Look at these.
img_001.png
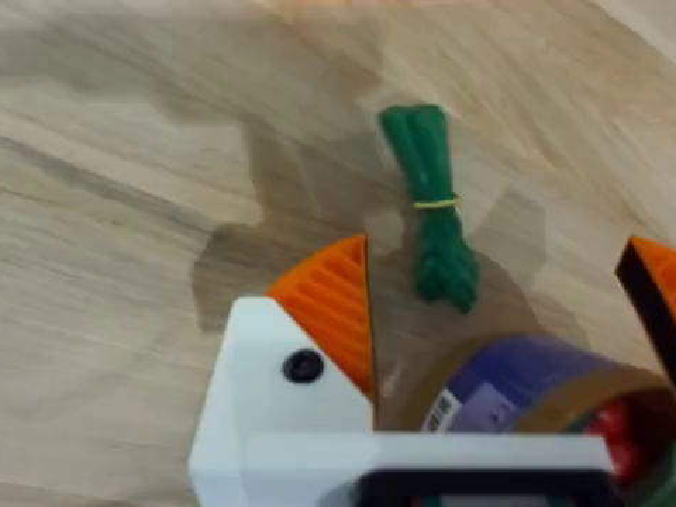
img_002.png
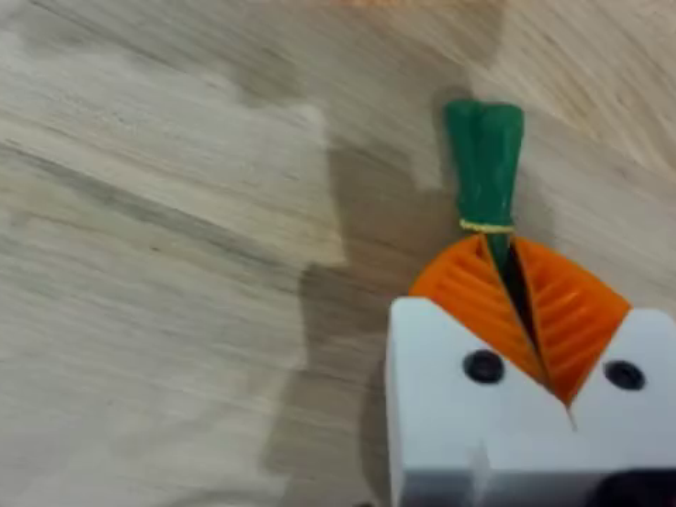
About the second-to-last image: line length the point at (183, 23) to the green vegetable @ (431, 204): 130 mm.
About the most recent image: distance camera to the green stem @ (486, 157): 191 mm.
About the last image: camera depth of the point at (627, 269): 225 mm.
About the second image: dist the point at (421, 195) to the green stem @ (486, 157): 29 mm.
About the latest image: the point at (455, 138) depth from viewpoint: 198 mm.
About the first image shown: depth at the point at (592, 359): 214 mm.
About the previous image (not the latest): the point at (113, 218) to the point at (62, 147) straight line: 33 mm.
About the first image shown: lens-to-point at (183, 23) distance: 214 mm.
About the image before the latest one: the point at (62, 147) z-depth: 209 mm.
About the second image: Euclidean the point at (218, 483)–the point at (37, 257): 114 mm.
